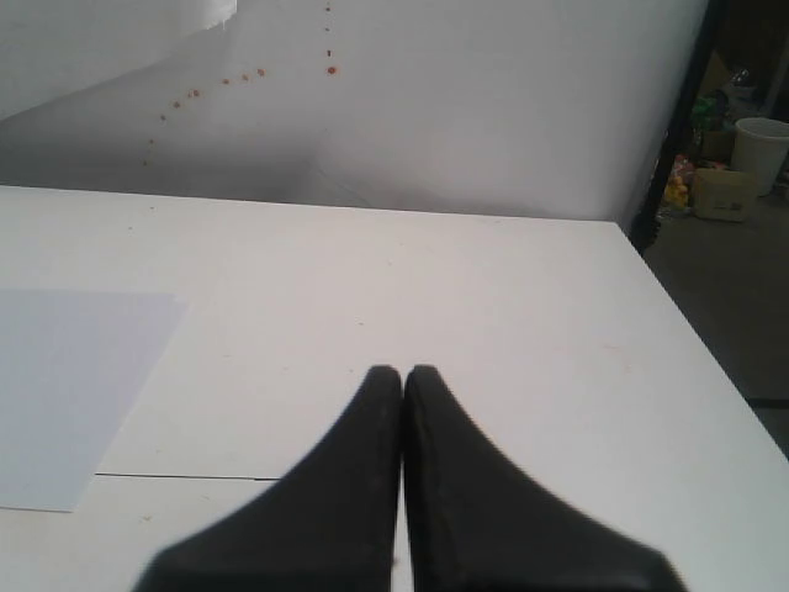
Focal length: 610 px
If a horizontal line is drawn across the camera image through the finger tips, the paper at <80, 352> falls above it.
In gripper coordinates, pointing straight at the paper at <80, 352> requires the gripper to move down.
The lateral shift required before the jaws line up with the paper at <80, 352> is 23.2 centimeters to the left.
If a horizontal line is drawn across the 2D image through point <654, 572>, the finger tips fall above it.
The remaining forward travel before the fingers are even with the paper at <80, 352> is 31.0 centimeters.
